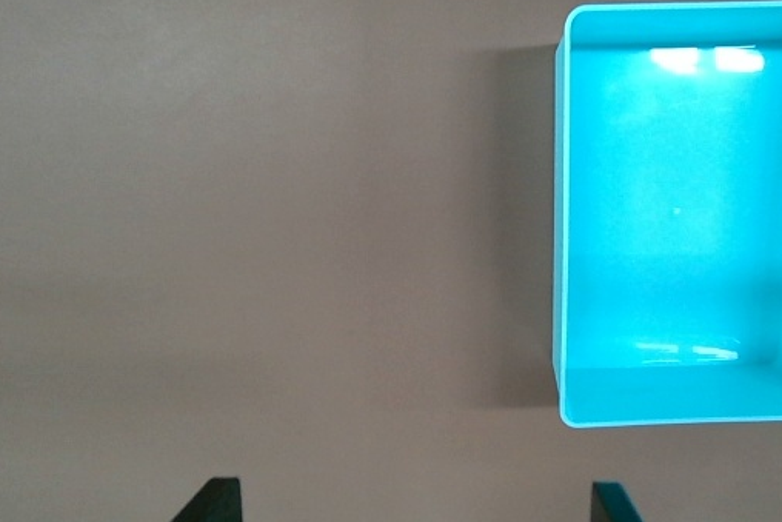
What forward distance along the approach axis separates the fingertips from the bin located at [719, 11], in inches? About 11.3 in
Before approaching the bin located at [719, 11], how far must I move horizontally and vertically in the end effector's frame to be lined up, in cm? Right by 19.9 cm and up by 21.9 cm
